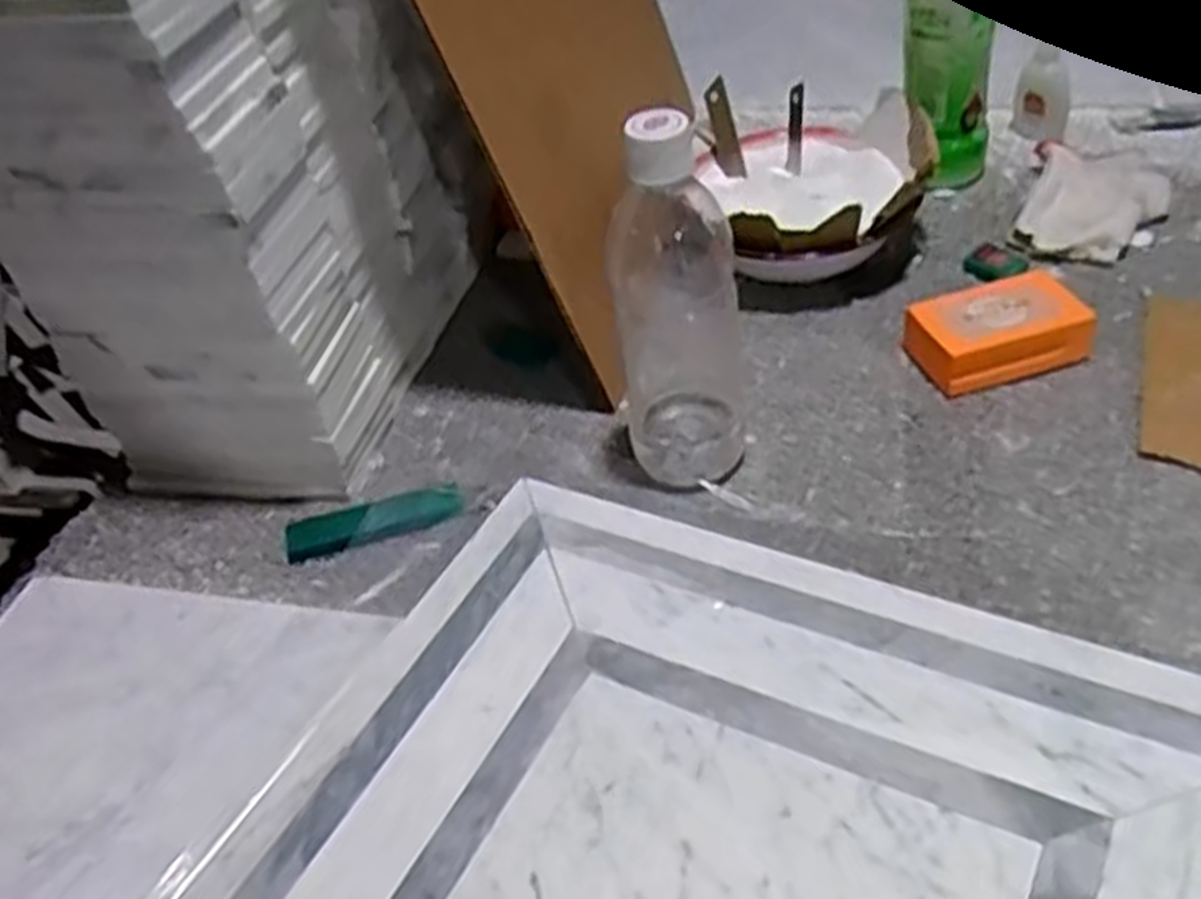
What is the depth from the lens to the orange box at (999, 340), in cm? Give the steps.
Edge pixels: (910, 359), (1091, 307)
Actual span across the view ~ 11.3 cm
Span in the image = sqrt((1091 - 910)**2 + (359 - 307)**2) = 188 px
Focal length ~ 1080 px
Distance from the camera = focal length * actual span / span in the image = 1080 * 11.3 / 188 = 64.9 cm
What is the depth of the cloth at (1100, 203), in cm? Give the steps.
Edge pixels: (1019, 212), (1168, 212)
Actual span across the view ~ 10.3 cm
Span in the image = 1168 - 1019 = 149 px
Distance from the camera = focal length * actual span / span in the image = 1080 * 10.3 / 149 = 74.7 cm
